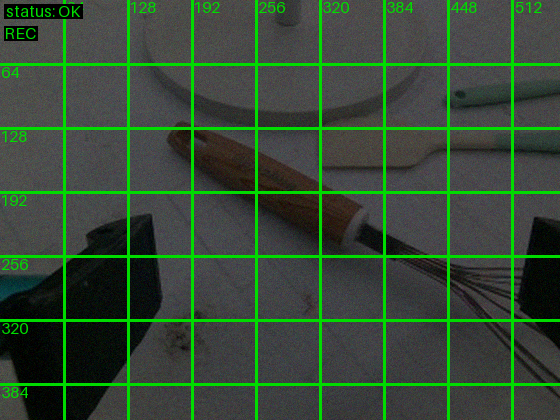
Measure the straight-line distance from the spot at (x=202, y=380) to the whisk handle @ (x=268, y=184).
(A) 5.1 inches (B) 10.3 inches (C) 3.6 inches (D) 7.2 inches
C
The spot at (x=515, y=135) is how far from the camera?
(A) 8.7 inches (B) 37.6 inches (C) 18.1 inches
A
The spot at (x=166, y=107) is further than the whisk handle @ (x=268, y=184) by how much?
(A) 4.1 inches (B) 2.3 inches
B
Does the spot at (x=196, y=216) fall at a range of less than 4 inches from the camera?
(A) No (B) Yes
A
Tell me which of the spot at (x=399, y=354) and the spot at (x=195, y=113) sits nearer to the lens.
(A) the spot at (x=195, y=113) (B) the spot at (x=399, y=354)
B
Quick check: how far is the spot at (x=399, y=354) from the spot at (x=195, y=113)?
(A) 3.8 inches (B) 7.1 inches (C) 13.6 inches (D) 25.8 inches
B
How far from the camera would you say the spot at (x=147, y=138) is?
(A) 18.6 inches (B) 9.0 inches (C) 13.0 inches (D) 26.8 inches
B
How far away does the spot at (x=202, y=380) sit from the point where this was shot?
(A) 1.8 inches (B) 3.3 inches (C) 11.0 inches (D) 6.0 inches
D
